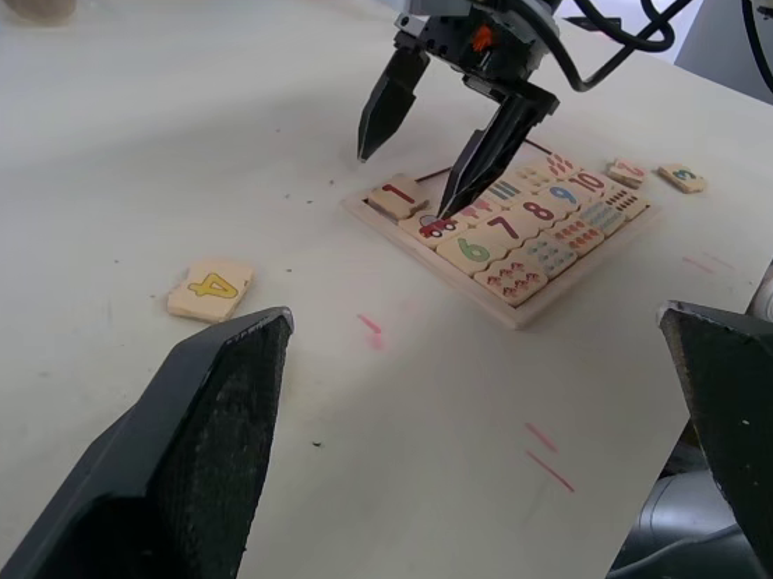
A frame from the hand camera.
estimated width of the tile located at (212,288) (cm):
2.7
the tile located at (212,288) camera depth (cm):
23.9
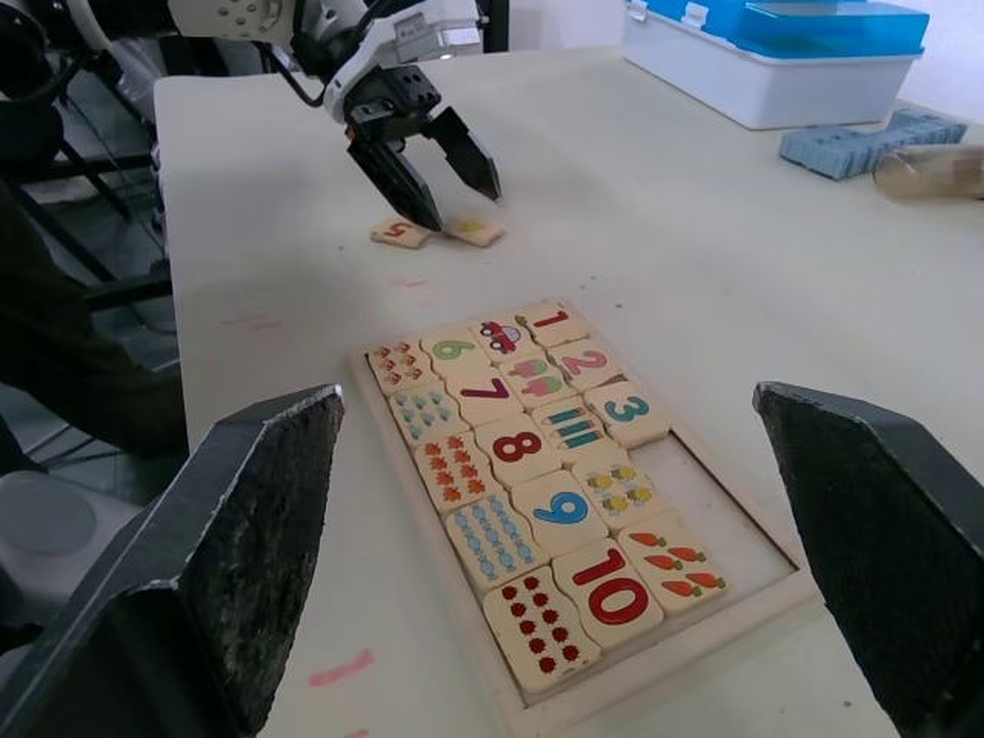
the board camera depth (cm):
25.1
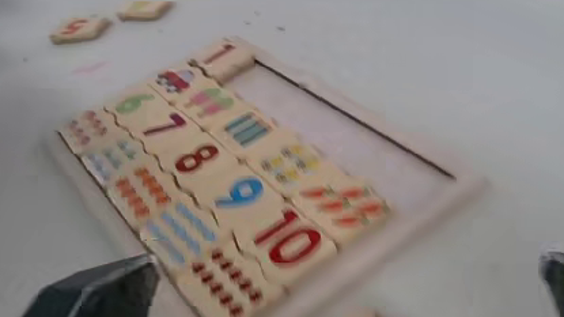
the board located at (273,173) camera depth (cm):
23.1
